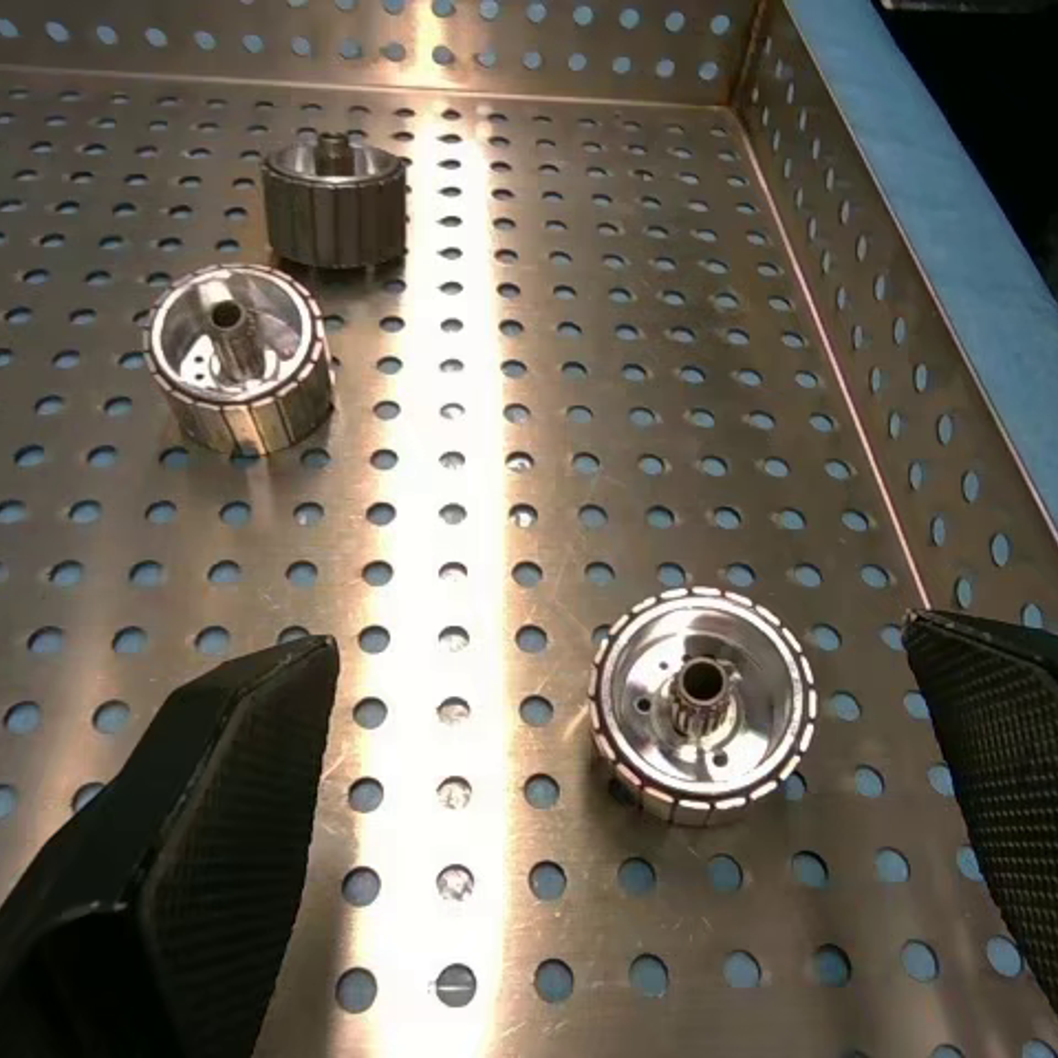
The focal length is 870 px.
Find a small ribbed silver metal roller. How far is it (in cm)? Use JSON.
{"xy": [333, 192], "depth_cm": 22.3}
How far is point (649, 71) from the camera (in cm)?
29.8
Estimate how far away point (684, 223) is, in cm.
26.4
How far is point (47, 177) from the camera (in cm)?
25.1
